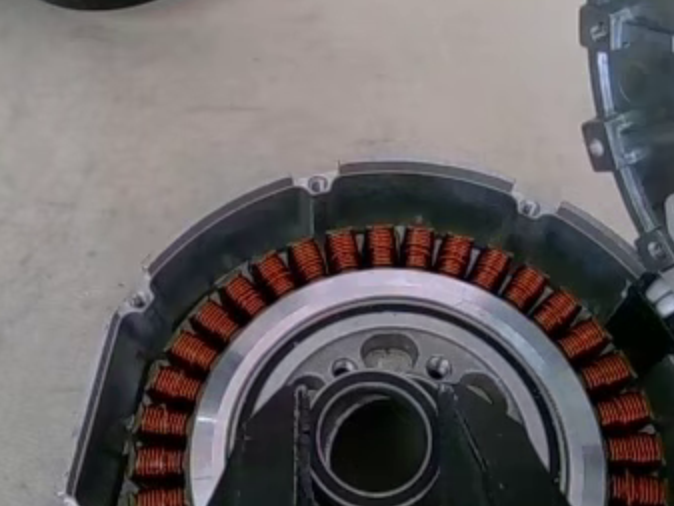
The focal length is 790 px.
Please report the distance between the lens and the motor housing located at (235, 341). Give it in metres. 0.111
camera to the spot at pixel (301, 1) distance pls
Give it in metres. 0.165
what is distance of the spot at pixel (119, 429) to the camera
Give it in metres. 0.104
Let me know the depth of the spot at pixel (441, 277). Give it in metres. 0.114
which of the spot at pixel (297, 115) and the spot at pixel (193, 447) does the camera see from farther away spot at pixel (297, 115)
